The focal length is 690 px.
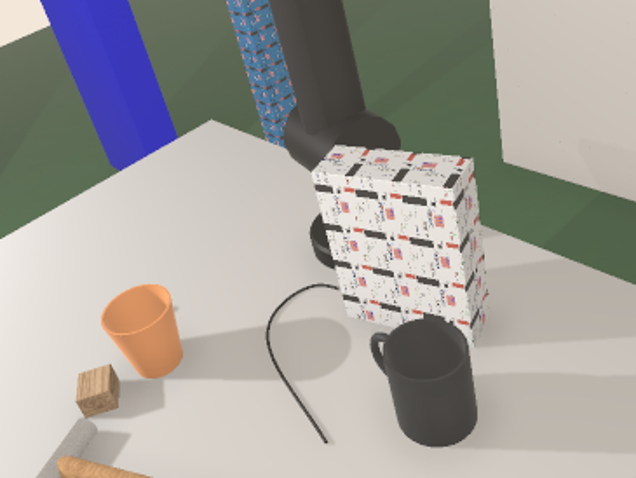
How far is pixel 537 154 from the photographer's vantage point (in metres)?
2.11

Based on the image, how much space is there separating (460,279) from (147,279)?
1.650 ft

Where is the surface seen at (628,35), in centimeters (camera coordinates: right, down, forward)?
(74.6, -49.0, 168.1)

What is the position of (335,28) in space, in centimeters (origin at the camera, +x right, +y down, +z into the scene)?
(2.0, -24.2, 78.8)

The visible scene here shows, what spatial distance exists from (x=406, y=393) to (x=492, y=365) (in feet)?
0.49

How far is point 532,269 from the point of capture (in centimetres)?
89.6

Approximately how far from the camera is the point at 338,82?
2.699 feet

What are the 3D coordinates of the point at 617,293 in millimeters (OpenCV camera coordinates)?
(347, 62, 836)

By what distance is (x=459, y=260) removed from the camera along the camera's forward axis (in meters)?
0.74

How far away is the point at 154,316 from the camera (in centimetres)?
90.7

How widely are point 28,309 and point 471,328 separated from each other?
2.173 ft

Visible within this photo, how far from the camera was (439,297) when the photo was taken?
0.79 meters

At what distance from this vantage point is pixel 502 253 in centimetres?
93.1

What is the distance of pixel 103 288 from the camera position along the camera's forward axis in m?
1.05

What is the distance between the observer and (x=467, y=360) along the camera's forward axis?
2.243 feet
